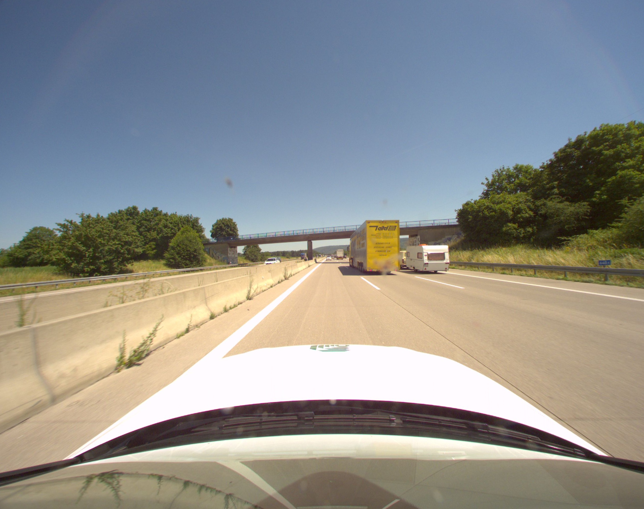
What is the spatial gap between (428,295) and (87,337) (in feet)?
29.4

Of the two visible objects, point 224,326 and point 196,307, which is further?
point 196,307

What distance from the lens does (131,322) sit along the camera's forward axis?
3.83 meters

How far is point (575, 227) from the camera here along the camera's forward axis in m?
29.4

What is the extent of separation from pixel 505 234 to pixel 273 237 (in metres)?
42.5

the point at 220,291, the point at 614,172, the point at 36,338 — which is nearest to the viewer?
the point at 36,338

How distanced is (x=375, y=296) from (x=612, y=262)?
15609mm

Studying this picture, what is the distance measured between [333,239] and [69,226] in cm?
4072

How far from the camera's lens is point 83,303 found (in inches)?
207

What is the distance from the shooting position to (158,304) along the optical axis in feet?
14.6

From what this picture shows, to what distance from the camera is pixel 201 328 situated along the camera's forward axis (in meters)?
5.20

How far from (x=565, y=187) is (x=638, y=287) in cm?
2821

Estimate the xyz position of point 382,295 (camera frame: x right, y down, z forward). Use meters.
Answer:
(2.11, 1.55, 9.01)

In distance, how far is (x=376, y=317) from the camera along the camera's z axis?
585 centimetres

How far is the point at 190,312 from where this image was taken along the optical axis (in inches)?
213

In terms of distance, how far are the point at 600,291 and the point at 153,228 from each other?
7514 cm

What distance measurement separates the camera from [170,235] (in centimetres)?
5605

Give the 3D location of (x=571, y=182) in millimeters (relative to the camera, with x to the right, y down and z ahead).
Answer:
(30595, -8770, 30137)

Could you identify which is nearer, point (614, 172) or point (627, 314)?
point (627, 314)

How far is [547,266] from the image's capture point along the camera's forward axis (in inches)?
585

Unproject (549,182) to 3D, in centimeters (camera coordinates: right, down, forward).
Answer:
(2968, -930, 3202)

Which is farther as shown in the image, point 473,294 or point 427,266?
point 427,266

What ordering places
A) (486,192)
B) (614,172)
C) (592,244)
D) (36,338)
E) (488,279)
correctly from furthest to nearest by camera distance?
(486,192), (614,172), (592,244), (488,279), (36,338)
